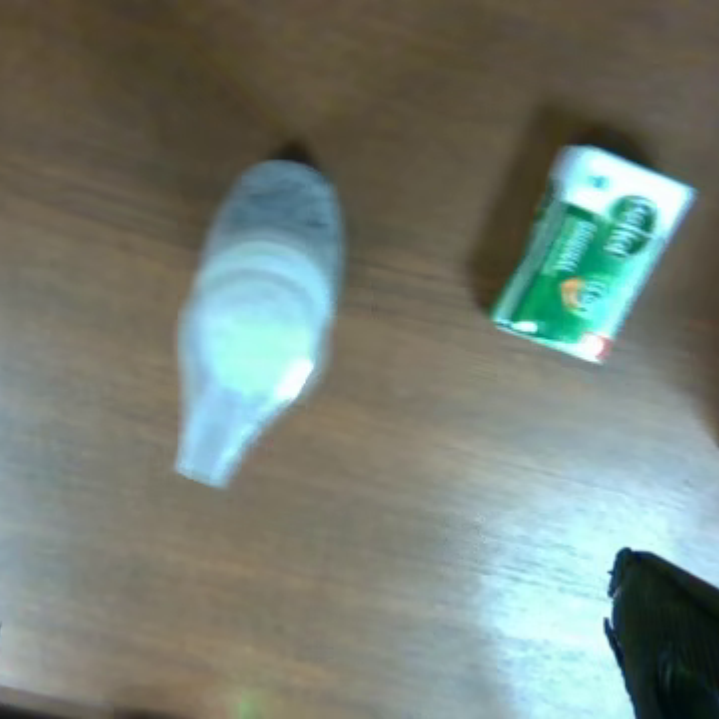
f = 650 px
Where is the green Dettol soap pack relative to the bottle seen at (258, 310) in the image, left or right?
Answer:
right
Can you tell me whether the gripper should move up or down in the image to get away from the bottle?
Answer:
down
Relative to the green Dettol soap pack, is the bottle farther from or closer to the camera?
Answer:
closer
